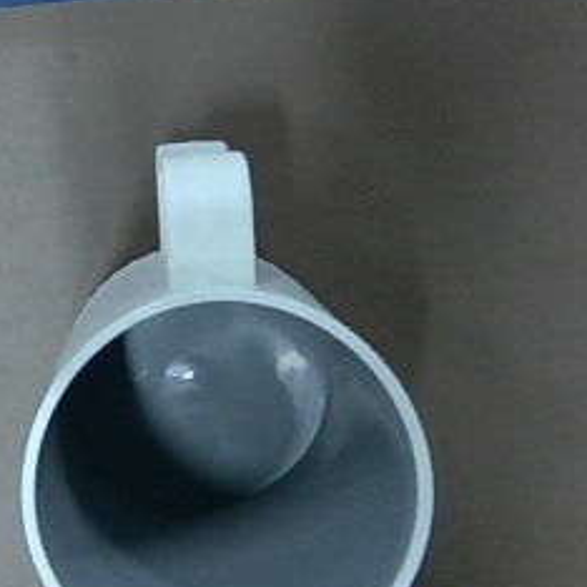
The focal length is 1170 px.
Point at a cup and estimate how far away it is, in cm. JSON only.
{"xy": [227, 462], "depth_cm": 33.1}
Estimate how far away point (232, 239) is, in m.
0.23
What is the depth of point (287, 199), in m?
0.32
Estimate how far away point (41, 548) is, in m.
0.23
